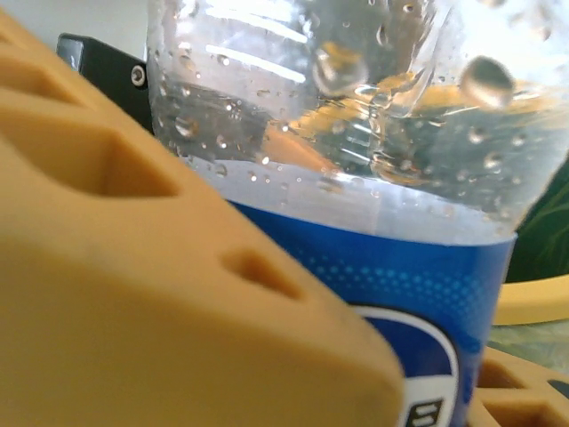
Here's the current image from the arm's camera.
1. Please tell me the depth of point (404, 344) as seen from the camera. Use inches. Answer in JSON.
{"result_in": 1.9}
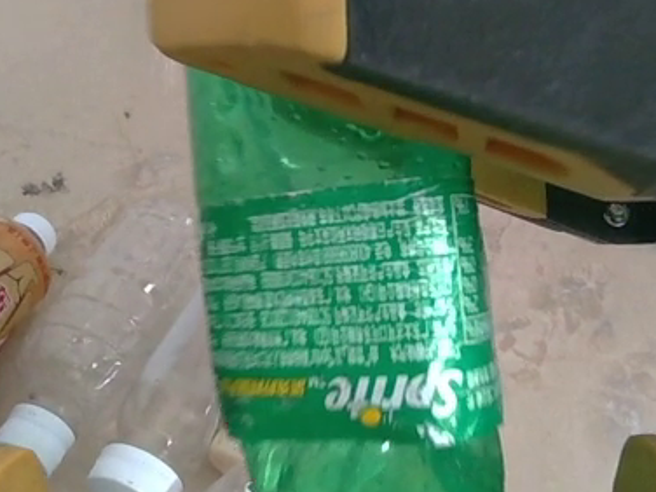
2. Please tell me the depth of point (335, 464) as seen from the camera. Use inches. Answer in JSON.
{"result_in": 3.4}
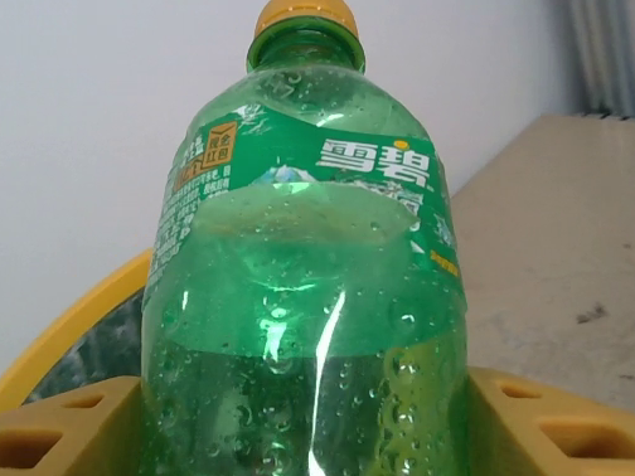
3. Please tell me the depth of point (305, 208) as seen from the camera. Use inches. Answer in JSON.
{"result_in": 3.2}
